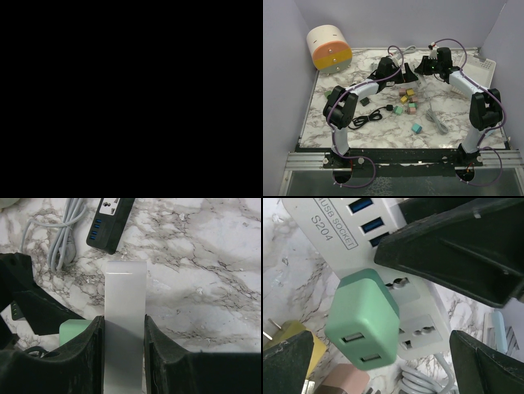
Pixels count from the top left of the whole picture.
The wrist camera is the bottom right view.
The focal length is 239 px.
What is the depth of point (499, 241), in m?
0.126
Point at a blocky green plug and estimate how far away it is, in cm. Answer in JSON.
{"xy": [363, 320], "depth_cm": 11.4}
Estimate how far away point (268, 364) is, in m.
0.093
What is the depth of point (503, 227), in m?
0.121
